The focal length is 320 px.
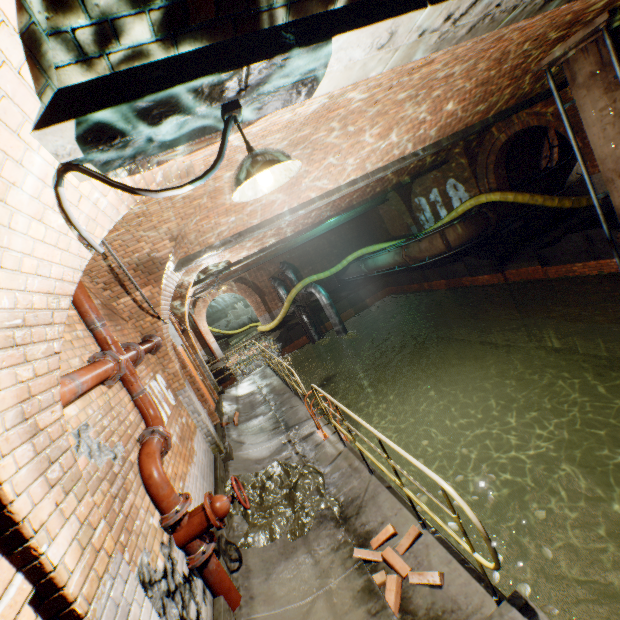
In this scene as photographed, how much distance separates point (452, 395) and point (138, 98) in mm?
15976

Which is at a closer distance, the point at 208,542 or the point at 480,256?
the point at 208,542

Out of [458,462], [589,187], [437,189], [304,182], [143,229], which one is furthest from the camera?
[437,189]

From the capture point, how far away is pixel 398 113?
541 centimetres

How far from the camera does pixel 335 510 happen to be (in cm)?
445

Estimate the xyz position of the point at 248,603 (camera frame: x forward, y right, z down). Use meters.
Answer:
(3.31, -0.63, 3.02)

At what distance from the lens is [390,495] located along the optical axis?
429 cm

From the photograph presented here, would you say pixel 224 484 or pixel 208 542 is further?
pixel 224 484

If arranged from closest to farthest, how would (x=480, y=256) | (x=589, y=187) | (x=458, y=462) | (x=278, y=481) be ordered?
(x=278, y=481) < (x=589, y=187) < (x=458, y=462) < (x=480, y=256)

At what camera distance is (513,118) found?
1189 cm

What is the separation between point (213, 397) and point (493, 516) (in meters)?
8.57

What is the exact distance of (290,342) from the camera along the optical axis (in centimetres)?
1972

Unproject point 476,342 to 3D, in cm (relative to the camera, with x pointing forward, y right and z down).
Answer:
(1632, 845, 164)

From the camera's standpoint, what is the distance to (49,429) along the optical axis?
1.75m

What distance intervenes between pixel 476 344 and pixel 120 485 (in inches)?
667

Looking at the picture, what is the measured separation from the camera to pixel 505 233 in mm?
14395

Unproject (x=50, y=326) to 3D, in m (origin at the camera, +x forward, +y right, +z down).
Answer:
(1.92, -1.56, 0.10)

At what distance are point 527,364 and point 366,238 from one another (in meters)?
13.7

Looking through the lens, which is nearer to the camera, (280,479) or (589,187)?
(280,479)

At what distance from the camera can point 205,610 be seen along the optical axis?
9.74 feet

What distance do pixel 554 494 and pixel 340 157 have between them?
33.3 feet

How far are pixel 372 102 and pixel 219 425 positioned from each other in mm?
7679

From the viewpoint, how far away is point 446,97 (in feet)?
19.3
